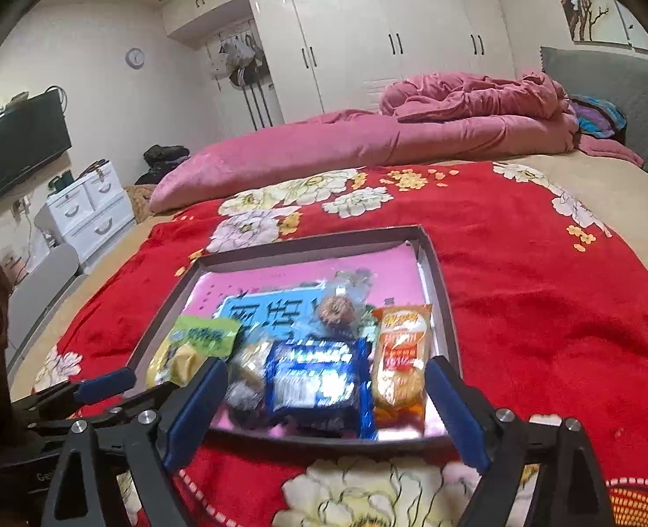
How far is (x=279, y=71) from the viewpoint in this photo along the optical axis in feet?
6.925

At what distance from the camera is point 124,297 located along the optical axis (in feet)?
1.242

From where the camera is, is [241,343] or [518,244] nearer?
[241,343]

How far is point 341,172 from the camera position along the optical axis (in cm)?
52.4

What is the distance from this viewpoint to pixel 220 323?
0.215 meters

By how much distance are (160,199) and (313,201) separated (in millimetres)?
601

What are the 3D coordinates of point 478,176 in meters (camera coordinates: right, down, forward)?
(0.264, -0.155, 0.396)

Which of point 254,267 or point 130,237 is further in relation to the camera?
point 130,237

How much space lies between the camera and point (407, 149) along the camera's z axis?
0.578 meters

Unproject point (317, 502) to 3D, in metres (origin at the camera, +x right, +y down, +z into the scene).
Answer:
(-0.005, 0.148, 0.120)

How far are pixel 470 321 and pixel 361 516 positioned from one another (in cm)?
17.2

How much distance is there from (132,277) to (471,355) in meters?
0.547

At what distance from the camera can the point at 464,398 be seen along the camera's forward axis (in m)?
0.077

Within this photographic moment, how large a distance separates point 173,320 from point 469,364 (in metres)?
0.321

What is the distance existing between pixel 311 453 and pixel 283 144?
0.671 m

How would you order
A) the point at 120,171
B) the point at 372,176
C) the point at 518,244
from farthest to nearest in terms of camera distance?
the point at 120,171, the point at 372,176, the point at 518,244

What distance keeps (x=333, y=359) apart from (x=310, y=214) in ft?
0.882

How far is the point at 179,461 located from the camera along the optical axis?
5.8 centimetres

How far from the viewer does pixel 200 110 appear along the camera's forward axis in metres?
2.542

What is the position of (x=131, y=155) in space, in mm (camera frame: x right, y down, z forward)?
(-1592, -931, 1706)

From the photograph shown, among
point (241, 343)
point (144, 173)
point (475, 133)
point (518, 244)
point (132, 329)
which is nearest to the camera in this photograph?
point (241, 343)

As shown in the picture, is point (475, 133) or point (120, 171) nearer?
point (475, 133)

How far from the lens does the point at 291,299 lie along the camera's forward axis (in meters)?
0.284
